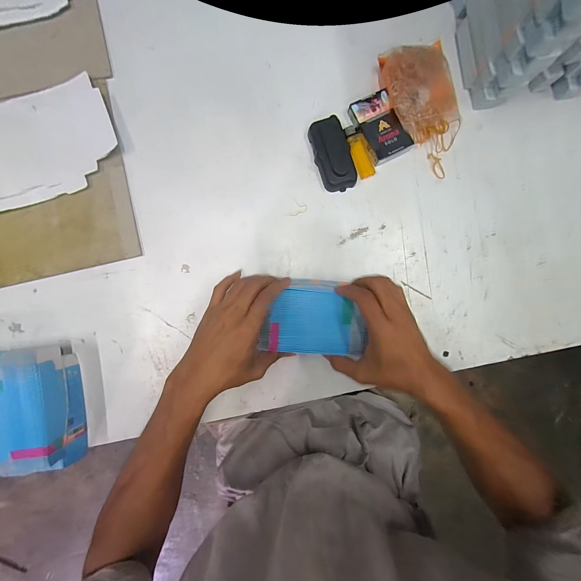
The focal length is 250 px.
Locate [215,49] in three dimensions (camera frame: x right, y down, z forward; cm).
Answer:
(-11.4, -36.7, 38.0)

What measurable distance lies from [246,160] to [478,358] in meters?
0.461

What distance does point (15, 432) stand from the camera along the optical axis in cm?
31.5

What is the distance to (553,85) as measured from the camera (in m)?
0.382

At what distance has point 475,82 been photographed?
14.67 inches

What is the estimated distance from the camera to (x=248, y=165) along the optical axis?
0.385m

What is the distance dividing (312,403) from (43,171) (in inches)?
21.59

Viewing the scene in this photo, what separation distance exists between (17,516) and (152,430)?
142.1 cm

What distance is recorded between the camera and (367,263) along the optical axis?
1.252ft

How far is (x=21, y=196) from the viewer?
365 mm

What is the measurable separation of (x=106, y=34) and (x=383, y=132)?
0.450 meters

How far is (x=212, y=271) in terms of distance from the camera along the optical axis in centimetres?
37.9

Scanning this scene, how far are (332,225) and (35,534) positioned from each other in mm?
1690

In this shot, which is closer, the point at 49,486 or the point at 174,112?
the point at 174,112

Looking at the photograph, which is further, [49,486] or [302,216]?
[49,486]

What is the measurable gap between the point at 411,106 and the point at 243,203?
284mm

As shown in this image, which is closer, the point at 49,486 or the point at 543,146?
the point at 543,146

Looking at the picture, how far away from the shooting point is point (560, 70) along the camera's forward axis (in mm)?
361

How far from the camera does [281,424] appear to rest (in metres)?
0.408

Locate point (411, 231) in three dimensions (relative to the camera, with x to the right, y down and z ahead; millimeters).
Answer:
(184, -90, 381)

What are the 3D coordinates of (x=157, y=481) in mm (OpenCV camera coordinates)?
(-141, 203, 266)
